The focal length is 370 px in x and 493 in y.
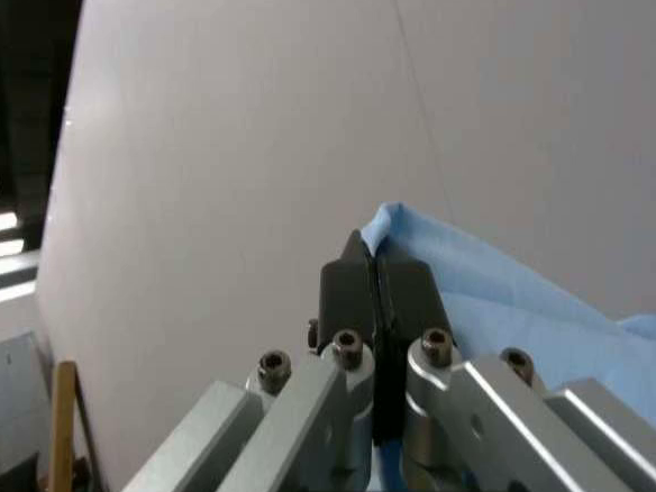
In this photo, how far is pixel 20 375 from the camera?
3887mm

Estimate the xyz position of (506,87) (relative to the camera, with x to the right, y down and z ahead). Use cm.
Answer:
(21.8, -14.6, 44.3)

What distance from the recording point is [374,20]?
563 mm

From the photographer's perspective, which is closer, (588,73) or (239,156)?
(588,73)

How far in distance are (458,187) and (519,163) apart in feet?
0.268

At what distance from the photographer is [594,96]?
0.382 meters

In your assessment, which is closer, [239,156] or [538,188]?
[538,188]

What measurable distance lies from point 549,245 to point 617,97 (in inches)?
5.27

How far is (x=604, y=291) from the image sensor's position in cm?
39.8

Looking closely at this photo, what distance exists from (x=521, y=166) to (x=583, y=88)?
0.282 feet

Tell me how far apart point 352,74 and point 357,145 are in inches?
3.41

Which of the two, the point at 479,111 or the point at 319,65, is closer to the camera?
the point at 479,111

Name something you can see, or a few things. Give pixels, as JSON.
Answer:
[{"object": "blue cloth", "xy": [504, 311]}]

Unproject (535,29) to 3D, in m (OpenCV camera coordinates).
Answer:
(0.237, -0.185, 0.413)

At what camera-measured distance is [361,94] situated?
59.9 centimetres

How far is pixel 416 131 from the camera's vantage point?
1.768 feet

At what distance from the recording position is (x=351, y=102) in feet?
2.021

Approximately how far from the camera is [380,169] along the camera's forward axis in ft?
1.949
